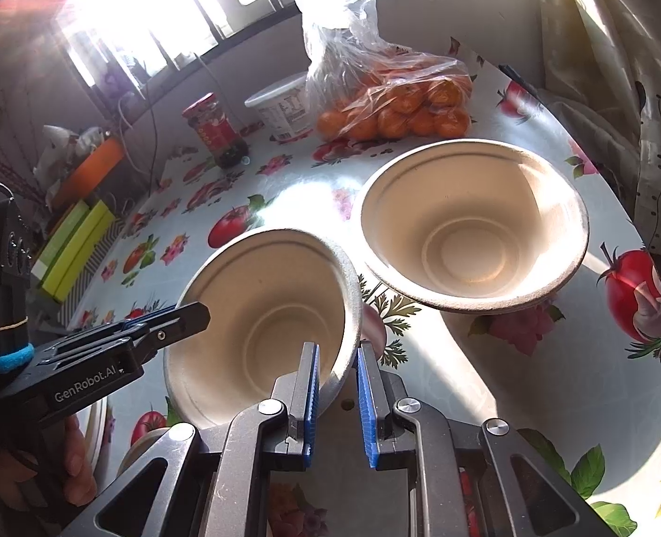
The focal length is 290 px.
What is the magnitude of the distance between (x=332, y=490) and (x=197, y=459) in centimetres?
9.7

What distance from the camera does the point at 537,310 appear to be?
134 millimetres

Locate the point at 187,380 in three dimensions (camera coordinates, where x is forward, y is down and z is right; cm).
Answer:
(15.2, 6.8, -8.8)

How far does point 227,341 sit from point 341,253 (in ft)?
0.341

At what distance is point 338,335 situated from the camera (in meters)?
0.170

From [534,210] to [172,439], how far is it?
210 mm

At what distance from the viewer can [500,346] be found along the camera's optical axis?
13.3 centimetres

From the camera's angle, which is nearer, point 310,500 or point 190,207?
point 310,500

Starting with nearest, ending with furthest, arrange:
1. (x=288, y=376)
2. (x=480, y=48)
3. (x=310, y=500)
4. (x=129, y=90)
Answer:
(x=288, y=376) → (x=310, y=500) → (x=480, y=48) → (x=129, y=90)

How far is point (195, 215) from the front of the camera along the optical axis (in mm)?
398

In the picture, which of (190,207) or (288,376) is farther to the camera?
(190,207)

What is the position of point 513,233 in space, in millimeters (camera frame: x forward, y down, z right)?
(161, -24, 120)

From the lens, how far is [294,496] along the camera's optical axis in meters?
0.123

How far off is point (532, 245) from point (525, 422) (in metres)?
0.105

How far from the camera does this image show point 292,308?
19.7cm

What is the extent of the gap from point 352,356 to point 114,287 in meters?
0.478

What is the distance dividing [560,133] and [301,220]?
0.900 ft

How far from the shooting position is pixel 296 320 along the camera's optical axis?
0.193 metres

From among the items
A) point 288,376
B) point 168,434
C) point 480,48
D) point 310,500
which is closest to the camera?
point 168,434

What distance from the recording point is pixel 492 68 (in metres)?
0.277

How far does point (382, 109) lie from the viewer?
28.5 centimetres

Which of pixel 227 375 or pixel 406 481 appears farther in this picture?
pixel 227 375

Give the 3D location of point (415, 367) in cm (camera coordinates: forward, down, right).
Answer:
(14.8, 5.4, 4.7)
